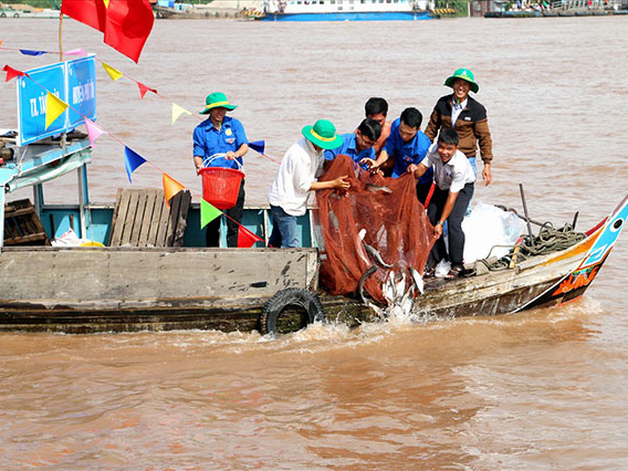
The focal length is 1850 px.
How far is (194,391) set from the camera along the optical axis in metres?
15.0

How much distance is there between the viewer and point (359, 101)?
179 feet

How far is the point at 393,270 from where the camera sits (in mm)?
16861

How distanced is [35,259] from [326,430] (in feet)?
12.4

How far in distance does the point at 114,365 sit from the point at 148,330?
0.90 meters

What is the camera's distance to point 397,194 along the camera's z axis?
16.8 m

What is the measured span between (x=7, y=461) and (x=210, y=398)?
253 cm

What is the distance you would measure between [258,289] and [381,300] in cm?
118

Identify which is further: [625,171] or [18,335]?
[625,171]

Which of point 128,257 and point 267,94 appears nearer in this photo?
point 128,257

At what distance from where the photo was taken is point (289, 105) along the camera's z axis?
53124 millimetres

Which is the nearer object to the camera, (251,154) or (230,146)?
(230,146)

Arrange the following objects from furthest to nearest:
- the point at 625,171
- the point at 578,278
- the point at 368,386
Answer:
the point at 625,171, the point at 578,278, the point at 368,386

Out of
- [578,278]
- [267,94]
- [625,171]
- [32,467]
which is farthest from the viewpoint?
[267,94]

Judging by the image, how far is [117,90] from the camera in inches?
2325

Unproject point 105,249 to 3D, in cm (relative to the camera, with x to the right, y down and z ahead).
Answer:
(-183, 12, 1625)

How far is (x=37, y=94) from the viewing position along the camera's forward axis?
16121mm

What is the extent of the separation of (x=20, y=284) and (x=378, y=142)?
11.7ft

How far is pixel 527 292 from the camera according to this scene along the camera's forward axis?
17.9m

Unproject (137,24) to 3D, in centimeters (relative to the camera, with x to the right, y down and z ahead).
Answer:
(-161, -192, 1684)

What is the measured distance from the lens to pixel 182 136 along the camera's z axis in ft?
142

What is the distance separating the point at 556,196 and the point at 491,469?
19193 millimetres

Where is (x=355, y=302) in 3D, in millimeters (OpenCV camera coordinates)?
(382, 616, 17001)
